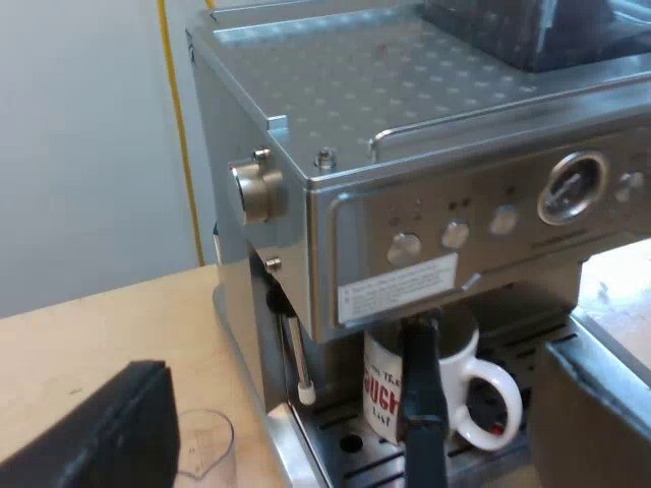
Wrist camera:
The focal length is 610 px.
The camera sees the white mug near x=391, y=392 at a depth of 0.436 m.
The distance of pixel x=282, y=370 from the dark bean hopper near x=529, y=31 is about 0.298 m.
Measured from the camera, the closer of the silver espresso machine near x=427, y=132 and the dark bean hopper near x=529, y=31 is the silver espresso machine.
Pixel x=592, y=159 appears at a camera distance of 0.327 m.
